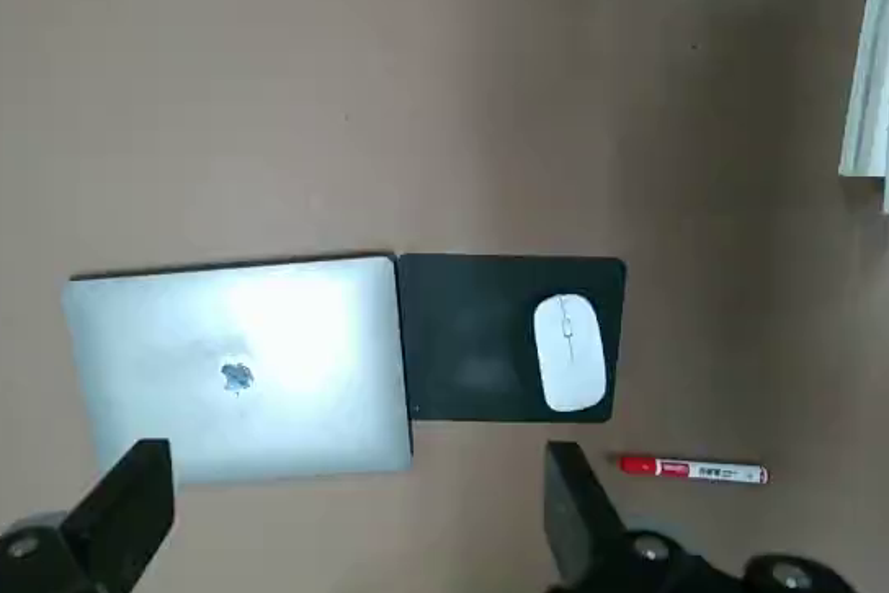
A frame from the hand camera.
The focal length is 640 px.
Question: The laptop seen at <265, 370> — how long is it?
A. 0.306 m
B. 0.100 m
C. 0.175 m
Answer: A. 0.306 m

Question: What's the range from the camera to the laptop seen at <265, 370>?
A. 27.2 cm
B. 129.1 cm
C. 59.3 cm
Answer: C. 59.3 cm

